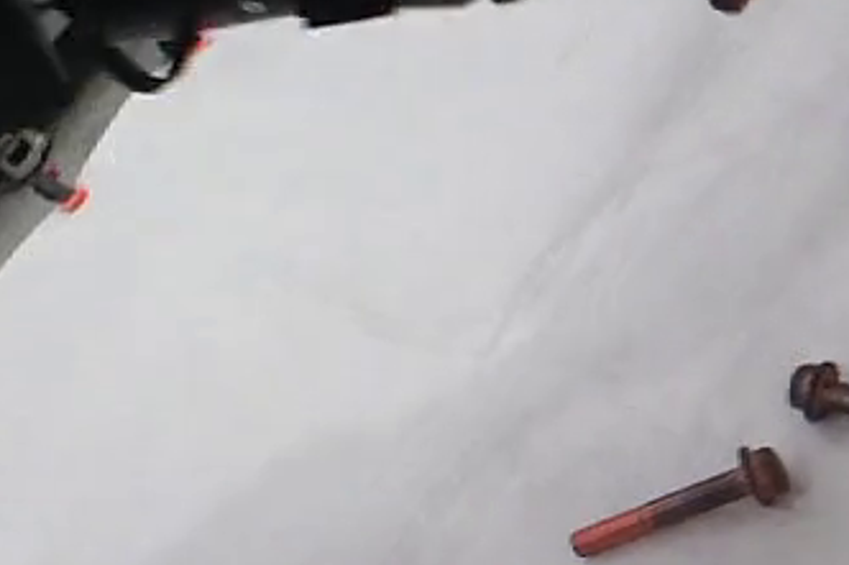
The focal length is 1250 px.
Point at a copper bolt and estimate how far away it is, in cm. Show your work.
Location: (760, 476)
Endpoints: (592, 524), (784, 468)
Span in pixels = √((784 − 592)² + (524 − 468)²) = 200 px
True span ≈ 6.7 cm
Depth = focal length × true span / span in pixels = 1250 × 6.7 / 200 = 41.9 cm
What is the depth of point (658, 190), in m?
0.513
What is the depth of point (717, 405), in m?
0.440
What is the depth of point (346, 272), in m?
0.601
